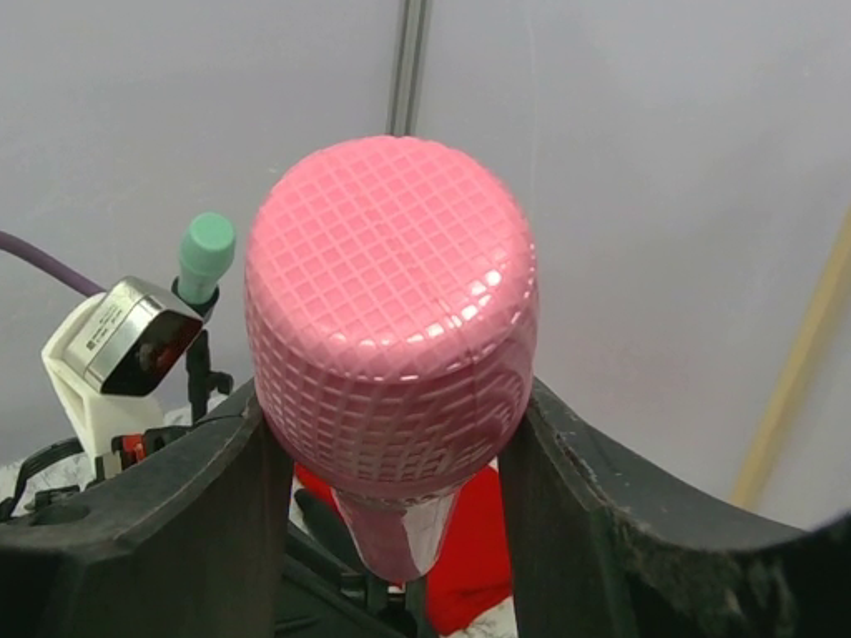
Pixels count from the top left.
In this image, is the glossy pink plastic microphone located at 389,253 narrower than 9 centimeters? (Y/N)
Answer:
Y
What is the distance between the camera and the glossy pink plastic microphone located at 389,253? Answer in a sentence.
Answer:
Relative to the camera, the glossy pink plastic microphone located at 389,253 sits at a depth of 9.6 centimeters.
